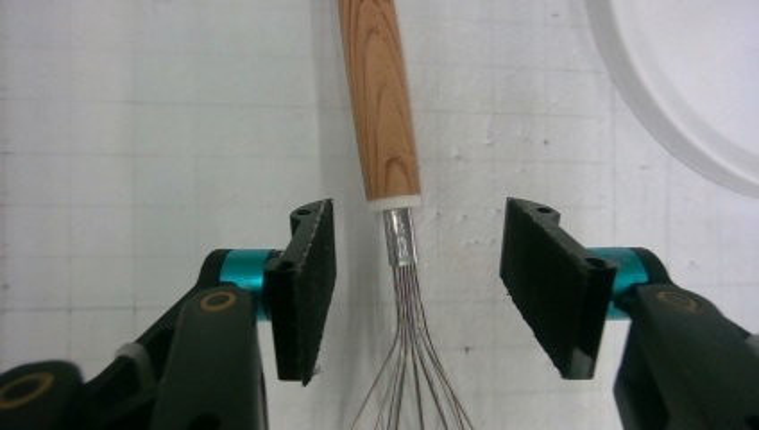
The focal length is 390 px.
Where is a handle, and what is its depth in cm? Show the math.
Location: (378, 85)
Edge pixels: (353, 106), (406, 98)
Size in pixels = √((406 - 353)² + (106 - 98)²) = 54 px
True size ≈ 1.9 cm
Distance = focal length · true size / size in pixels = 390 · 1.9 / 54 = 13.7 cm
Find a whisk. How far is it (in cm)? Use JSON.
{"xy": [412, 393], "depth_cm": 15.4}
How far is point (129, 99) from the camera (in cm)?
14.6
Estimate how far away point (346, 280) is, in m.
0.153
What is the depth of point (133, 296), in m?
0.144
